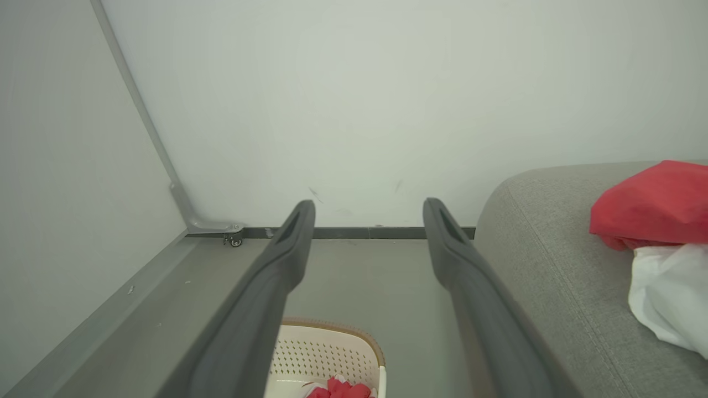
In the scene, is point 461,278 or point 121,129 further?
point 121,129

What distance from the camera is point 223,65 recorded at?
0.727 metres

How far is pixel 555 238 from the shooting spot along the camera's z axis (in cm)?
32.6

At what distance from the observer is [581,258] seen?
289 mm

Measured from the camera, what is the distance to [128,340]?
2.317 feet

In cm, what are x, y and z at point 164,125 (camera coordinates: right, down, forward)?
(-61.9, -30.3, 86.1)

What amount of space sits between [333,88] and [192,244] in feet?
2.557

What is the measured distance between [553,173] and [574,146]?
1.098 feet

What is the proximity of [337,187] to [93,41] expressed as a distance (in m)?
0.785

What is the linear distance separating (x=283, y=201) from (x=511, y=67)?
73.3cm

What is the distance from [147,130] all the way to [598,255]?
1.142 m

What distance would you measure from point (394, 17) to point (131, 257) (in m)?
0.952

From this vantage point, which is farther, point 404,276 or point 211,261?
point 211,261

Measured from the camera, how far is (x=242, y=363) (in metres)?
0.061

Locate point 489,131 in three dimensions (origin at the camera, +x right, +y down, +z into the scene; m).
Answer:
(0.330, -0.222, 0.684)

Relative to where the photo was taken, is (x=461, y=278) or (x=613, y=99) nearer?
(x=461, y=278)

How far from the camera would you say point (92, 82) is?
27.63 inches

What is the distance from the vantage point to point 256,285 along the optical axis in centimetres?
7.7

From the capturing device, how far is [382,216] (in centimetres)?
88.7

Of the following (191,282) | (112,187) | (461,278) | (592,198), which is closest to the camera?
(461,278)

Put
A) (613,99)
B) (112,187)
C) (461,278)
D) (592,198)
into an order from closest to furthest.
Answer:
(461,278), (592,198), (613,99), (112,187)

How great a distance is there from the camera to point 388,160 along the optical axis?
30.65 inches

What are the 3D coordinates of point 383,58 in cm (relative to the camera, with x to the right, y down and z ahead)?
(6.1, -38.1, 64.4)
